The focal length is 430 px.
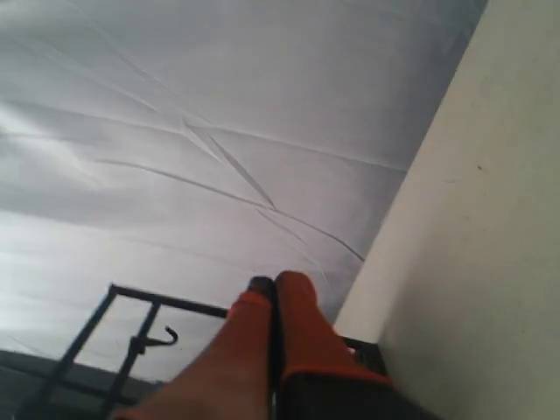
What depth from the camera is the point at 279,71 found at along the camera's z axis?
2.189ft

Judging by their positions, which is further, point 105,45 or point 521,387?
point 105,45

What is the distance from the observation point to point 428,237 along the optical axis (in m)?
0.558

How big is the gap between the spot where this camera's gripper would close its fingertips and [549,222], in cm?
32.5

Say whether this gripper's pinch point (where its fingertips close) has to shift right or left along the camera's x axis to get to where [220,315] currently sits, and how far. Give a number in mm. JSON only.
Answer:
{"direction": "left", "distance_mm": 75}

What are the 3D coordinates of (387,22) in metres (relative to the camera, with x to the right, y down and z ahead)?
(0.157, -0.247, 0.629)

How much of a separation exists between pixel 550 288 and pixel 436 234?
203 millimetres

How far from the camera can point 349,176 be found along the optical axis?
2.455 ft

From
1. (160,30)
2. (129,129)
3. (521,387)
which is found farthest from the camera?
(129,129)

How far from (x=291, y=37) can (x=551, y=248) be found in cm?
45.0

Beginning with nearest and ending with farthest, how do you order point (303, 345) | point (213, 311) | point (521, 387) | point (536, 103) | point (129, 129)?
1. point (303, 345)
2. point (521, 387)
3. point (536, 103)
4. point (213, 311)
5. point (129, 129)

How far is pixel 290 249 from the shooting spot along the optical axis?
82.8cm

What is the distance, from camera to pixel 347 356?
78 mm

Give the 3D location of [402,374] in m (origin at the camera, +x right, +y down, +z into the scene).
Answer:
(0.151, 0.222, 0.532)

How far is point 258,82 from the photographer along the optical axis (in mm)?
677

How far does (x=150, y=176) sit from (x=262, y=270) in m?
0.283

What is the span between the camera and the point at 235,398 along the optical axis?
0.063 metres

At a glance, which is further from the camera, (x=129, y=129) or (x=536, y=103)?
(x=129, y=129)

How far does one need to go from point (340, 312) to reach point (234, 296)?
22.1 centimetres

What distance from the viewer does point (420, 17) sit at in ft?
2.052

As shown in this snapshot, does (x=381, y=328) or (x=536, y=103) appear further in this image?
(x=381, y=328)

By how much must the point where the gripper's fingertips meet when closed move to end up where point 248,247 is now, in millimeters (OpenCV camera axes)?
(-59, 73, 709)

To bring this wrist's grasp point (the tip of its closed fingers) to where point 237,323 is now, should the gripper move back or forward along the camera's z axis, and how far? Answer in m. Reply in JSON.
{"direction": "back", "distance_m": 0.032}

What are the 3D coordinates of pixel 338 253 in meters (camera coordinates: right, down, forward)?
(0.114, 0.116, 0.829)

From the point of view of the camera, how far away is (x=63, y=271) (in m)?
0.878

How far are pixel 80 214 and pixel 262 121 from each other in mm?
393

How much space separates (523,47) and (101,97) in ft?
1.950
